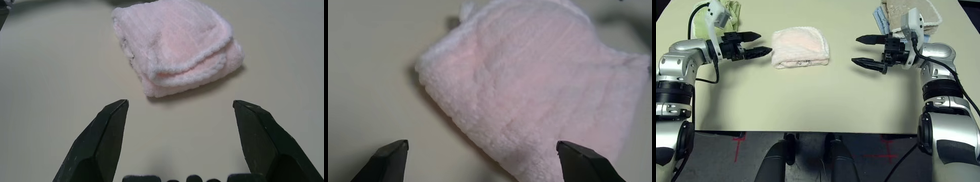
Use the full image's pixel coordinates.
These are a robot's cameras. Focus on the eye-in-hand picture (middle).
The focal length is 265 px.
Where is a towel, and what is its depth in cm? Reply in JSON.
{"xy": [537, 102], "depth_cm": 17.1}
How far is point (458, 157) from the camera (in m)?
0.167
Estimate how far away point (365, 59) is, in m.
0.173
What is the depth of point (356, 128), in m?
0.150
